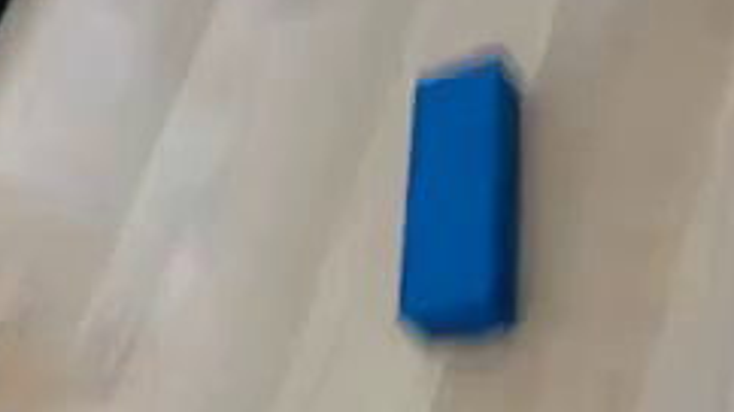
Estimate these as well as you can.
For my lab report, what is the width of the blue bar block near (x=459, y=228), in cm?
roughly 2.7 centimetres

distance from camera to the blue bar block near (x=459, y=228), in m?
roughly 0.231 metres

